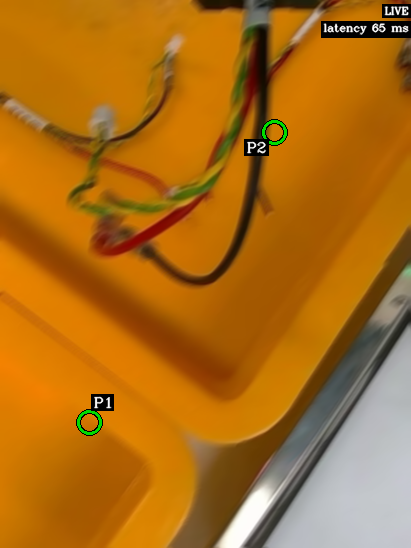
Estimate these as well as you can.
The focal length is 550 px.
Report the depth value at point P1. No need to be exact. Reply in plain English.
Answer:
Maybe 260 millimetres.
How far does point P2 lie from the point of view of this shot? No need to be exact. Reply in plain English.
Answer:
Roughly 283 millimetres.
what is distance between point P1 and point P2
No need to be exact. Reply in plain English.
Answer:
Best guess: 169 millimetres.
